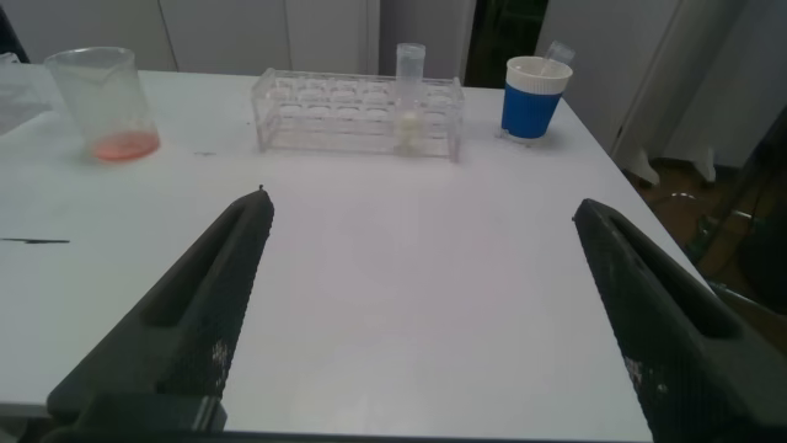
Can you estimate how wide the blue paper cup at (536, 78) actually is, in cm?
6.4 cm
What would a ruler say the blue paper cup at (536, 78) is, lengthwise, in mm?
101 mm
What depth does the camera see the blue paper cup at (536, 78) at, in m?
0.460 m
